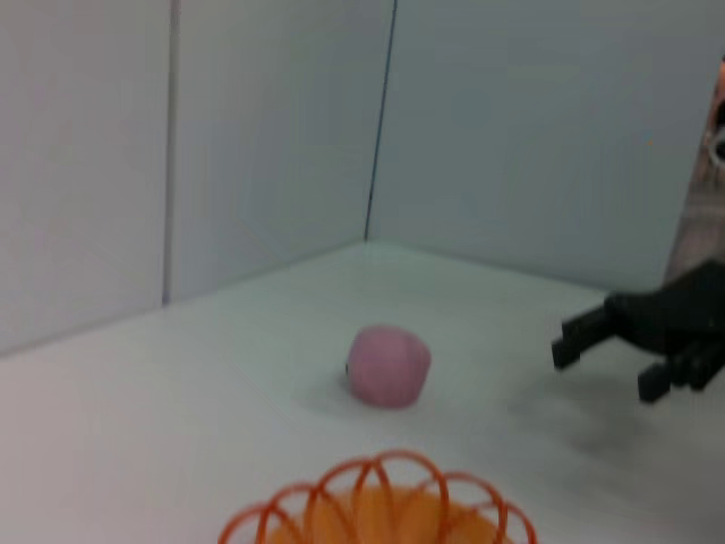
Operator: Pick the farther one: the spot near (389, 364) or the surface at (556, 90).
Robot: The surface at (556, 90).
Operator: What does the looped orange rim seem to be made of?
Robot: It seems to be made of thin wire or plastic.
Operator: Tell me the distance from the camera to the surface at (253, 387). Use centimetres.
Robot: 46.9 centimeters.
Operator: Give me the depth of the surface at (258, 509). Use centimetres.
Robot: 27.9 centimeters.
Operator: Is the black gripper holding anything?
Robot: No, it's empty.
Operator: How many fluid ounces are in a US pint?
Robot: 16 fluid ounces
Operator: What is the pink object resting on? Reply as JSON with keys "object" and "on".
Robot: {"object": "pink object", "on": "white table"}
